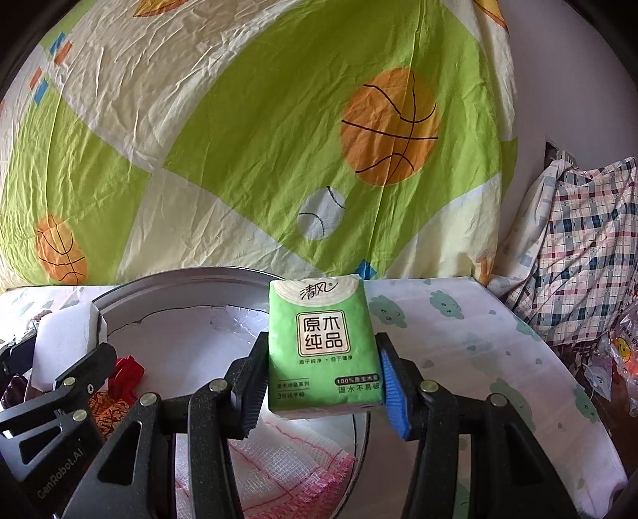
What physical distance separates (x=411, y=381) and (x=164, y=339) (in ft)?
0.79

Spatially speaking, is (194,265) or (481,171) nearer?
(481,171)

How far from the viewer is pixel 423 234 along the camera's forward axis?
0.34 m

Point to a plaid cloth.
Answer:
(577, 248)

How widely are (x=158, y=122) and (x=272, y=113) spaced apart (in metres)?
0.14

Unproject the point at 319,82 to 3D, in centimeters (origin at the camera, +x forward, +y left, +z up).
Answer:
(22.6, 0.3, 22.9)

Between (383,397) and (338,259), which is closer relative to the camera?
(383,397)

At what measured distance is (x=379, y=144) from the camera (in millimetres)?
266

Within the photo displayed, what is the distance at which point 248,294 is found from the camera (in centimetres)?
24.9

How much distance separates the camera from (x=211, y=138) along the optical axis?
234 millimetres

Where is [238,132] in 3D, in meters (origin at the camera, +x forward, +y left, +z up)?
(0.241, 0.098, 0.167)

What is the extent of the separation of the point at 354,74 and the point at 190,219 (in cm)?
28.1

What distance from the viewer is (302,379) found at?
92 millimetres

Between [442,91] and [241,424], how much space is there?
0.39m

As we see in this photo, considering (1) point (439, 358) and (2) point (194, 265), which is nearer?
(1) point (439, 358)

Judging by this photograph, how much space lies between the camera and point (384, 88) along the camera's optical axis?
230mm

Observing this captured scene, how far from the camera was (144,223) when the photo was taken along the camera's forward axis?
0.27 m

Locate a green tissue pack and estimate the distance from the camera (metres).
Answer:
[323,343], 0.101 metres

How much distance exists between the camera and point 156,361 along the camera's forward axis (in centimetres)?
19.0
